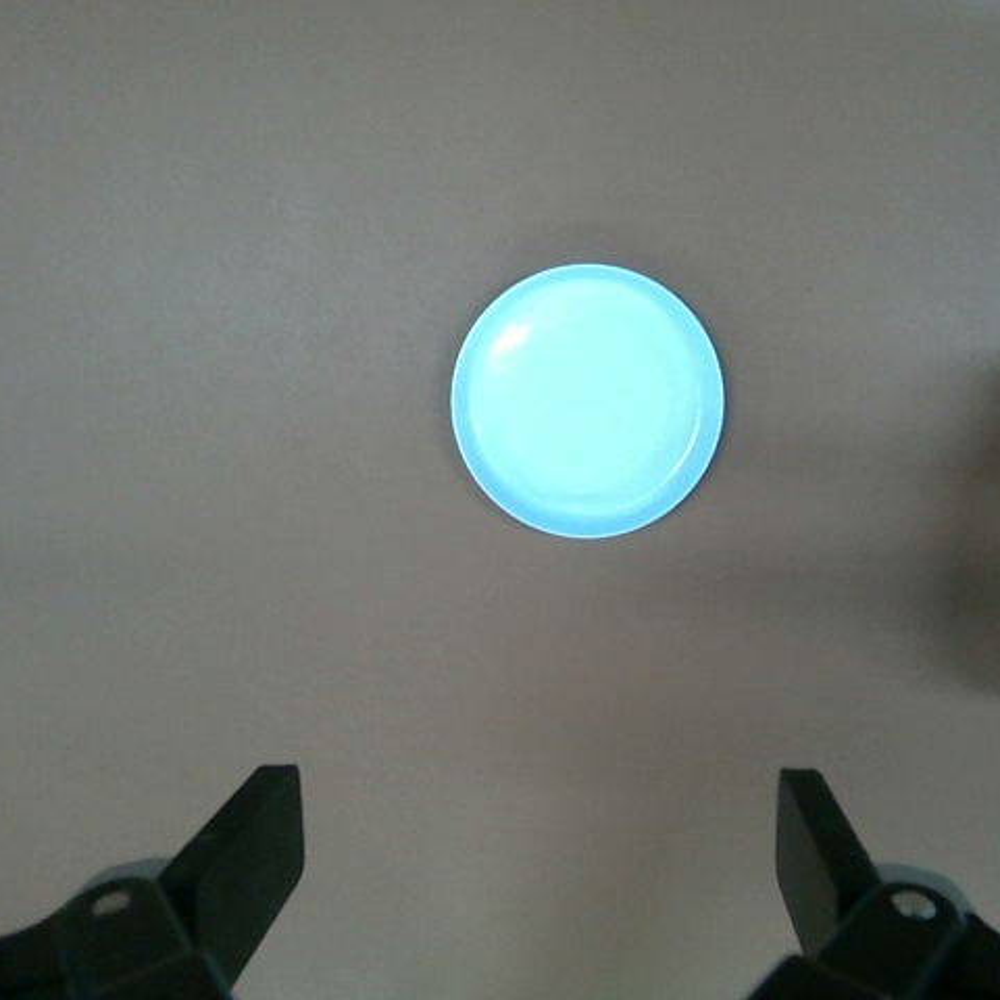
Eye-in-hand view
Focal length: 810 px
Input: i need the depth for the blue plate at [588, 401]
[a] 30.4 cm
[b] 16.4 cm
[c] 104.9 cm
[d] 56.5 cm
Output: d
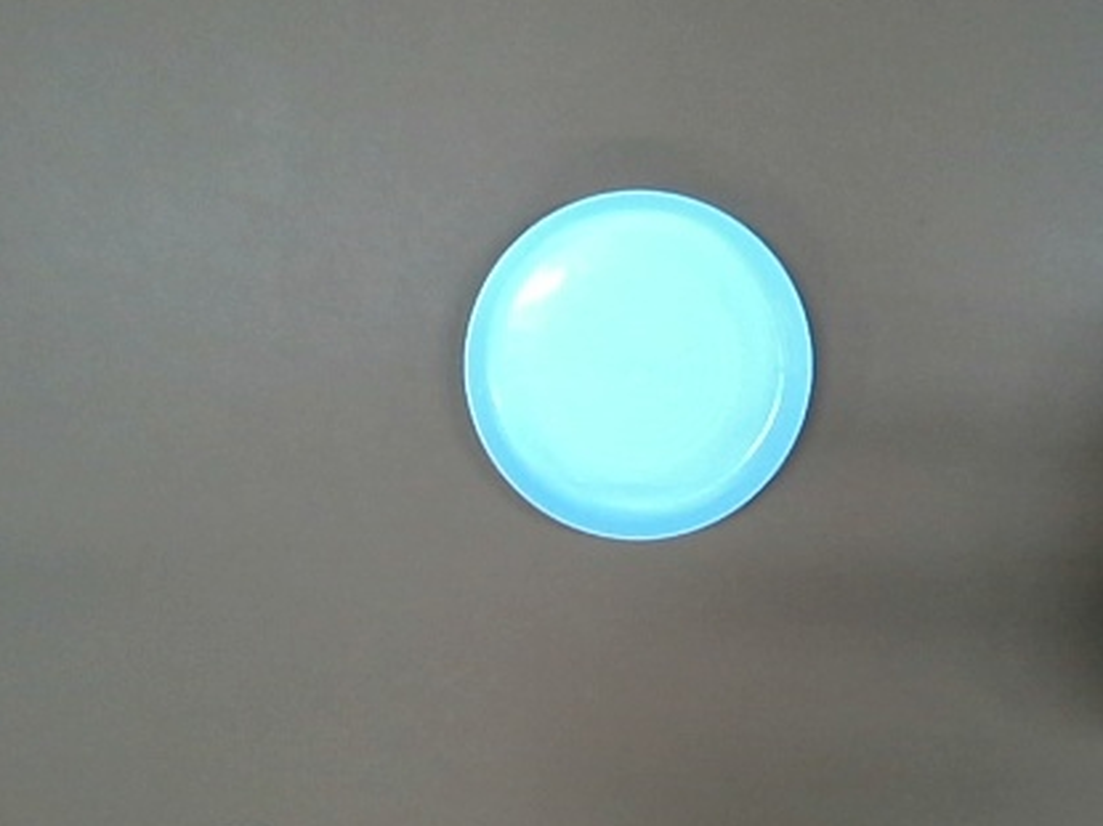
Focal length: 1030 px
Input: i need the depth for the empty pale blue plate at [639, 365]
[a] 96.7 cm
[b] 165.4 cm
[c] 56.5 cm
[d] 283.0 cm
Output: c
